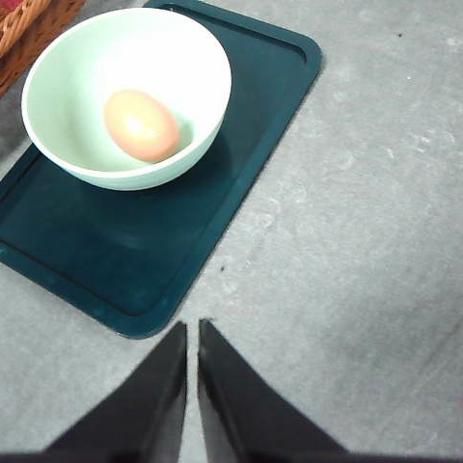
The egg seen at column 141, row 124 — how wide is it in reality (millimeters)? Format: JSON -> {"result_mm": 42}
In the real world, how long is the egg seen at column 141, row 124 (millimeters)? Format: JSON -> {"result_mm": 59}
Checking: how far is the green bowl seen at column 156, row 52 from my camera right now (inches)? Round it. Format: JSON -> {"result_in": 13}
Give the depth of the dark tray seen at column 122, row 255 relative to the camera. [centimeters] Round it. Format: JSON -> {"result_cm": 30}
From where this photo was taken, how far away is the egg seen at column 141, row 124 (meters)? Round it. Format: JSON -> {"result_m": 0.29}
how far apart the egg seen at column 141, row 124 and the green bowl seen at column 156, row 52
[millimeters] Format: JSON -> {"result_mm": 66}
